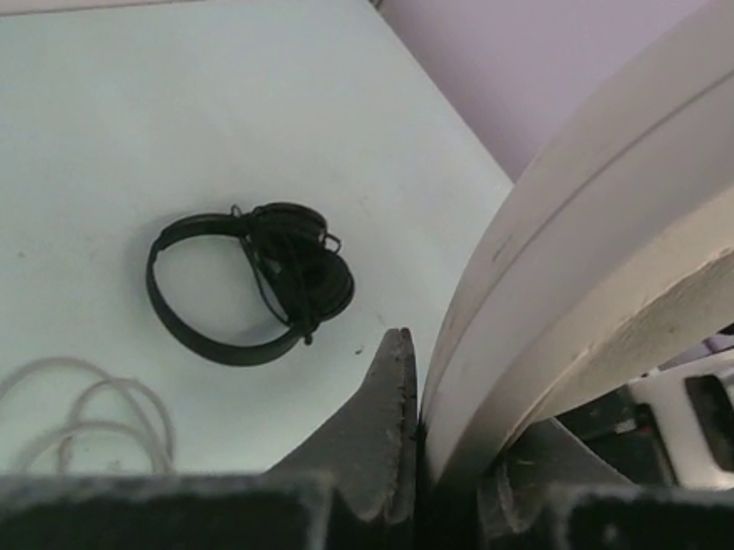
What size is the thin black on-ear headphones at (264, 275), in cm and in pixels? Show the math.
Physical span: about 16.7 cm
Endpoints: (158, 314), (339, 248)
Span in the image = sqrt((339 - 158)^2 + (314 - 248)^2) = 193 px
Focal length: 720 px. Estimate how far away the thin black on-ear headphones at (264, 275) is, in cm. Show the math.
Depth = focal length * physical span / span in the image = 720 * 16.7 / 193 = 62.3 cm
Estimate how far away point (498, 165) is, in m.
0.977
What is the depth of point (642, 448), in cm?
30.1
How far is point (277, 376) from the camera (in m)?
0.633
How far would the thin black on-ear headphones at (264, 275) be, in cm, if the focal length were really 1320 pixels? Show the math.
Depth = focal length * physical span / span in the image = 1320 * 16.7 / 193 = 114.2 cm
